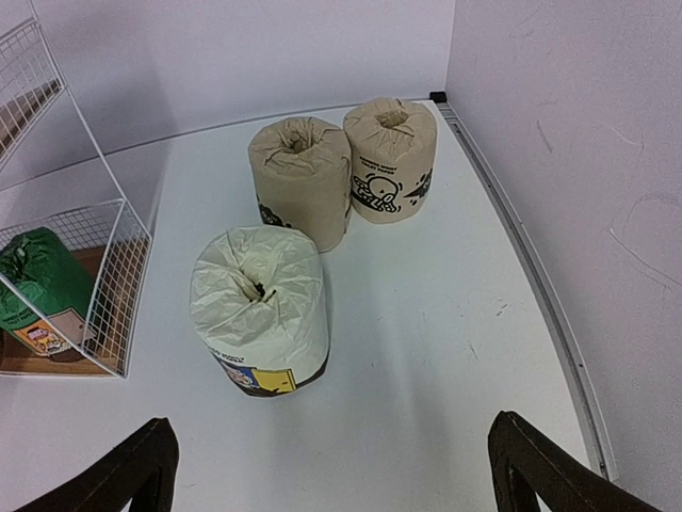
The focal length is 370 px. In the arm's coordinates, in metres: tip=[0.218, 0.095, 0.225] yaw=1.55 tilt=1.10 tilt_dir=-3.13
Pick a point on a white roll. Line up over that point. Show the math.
White roll: pixel (261, 308)
Where the gripper would land: (353, 474)
Offset right in the image ≈ -0.057 m
Offset up in the image ≈ 0.108 m
Image right, in the arm's axes = (cos(yaw), sin(yaw)) = (cos(1.55), sin(1.55)) = (0.021, 1.000)
Image up, in the arm's axes = (-sin(yaw), cos(yaw)) = (-1.000, 0.021)
Move = offset right × image right + offset up × image up = -0.057 × (0.021, 1.000) + 0.108 × (-1.000, 0.021) = (-0.109, -0.055) m
Target = tip + move = (0.218, 0.095) + (-0.109, -0.055) = (0.109, 0.040) m
Distance to move = √((-0.109)² + (-0.055)²) = 0.122 m
Lined up to begin with (within 0.02 m)? 0.122 ≥ 0.02, so no
